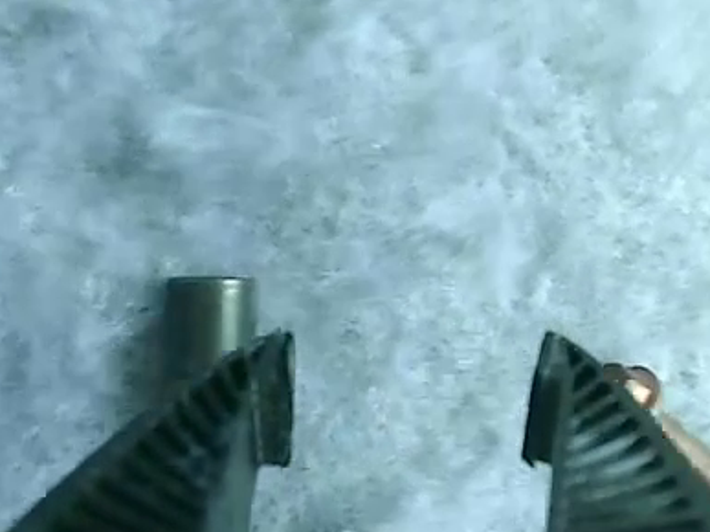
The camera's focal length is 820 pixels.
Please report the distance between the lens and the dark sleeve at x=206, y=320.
6.5 inches
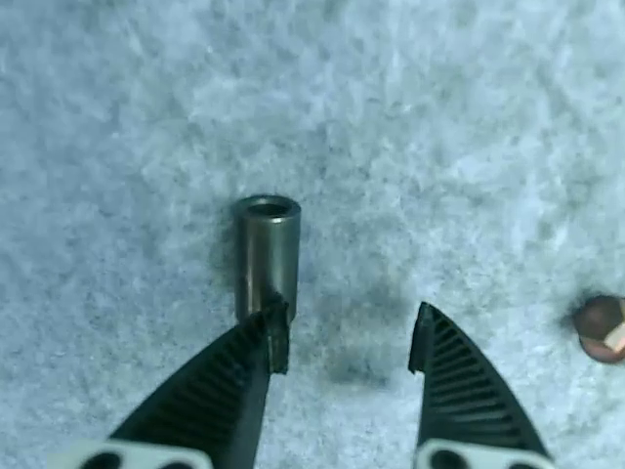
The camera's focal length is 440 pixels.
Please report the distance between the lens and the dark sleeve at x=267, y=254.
4.6 inches
